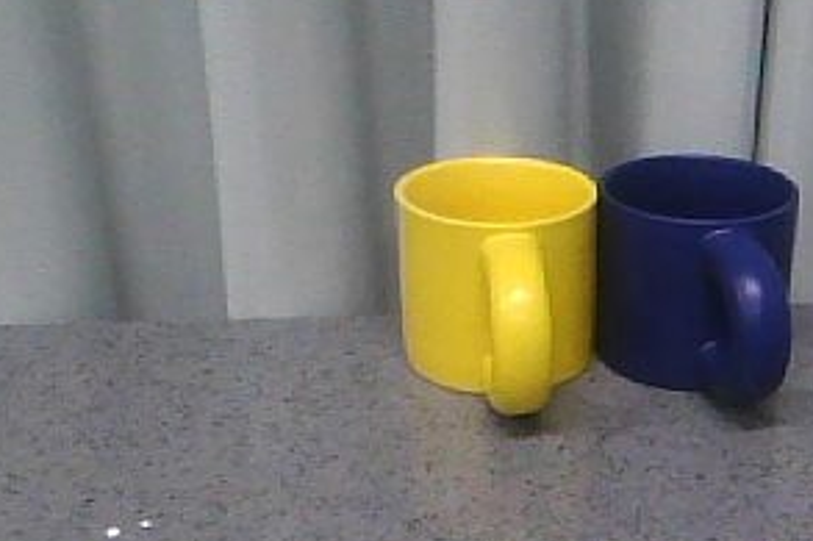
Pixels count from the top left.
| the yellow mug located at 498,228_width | 8.6 cm |
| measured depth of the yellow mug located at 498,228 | 56.1 cm |
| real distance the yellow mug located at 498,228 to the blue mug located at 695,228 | 8.2 cm |
